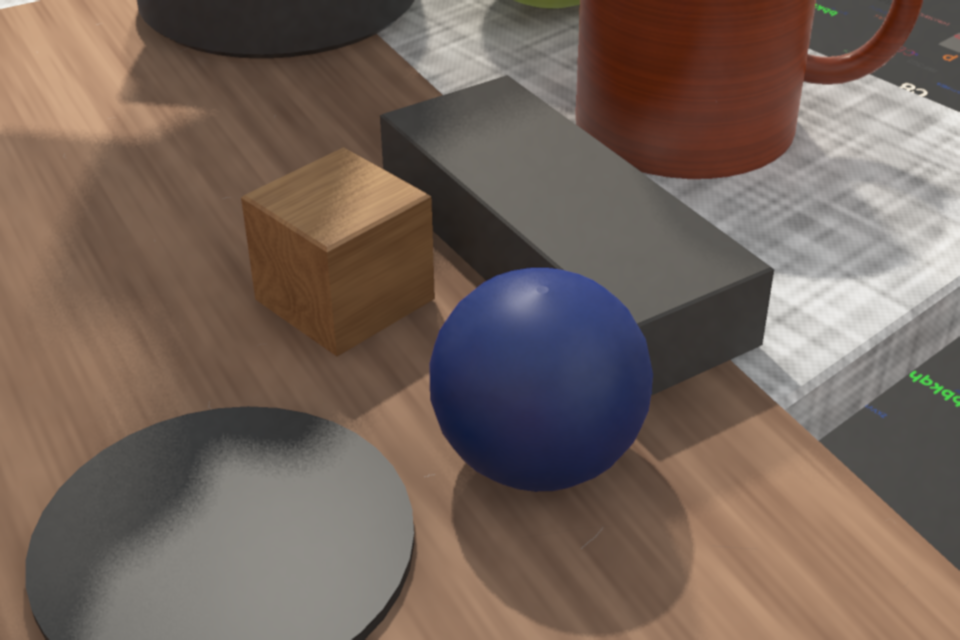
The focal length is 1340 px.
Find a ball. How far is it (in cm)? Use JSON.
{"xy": [540, 379], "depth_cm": 31.4}
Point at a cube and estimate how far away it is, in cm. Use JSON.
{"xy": [340, 249], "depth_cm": 37.3}
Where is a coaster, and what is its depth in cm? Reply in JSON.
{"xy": [224, 534], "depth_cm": 33.4}
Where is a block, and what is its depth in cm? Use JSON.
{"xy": [578, 220], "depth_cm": 39.7}
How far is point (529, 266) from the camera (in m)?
0.39
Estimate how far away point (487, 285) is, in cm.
33.4
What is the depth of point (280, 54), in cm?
53.8
